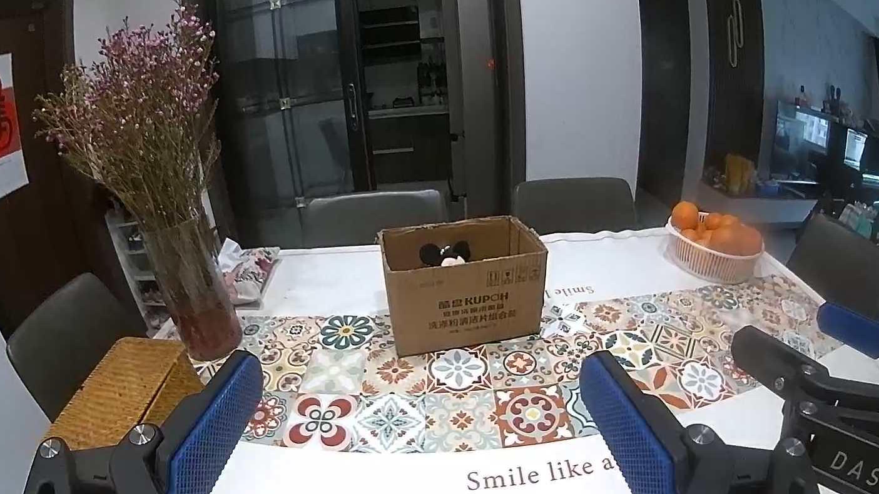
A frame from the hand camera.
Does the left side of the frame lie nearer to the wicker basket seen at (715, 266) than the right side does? No.
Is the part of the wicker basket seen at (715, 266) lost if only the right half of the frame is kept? No.
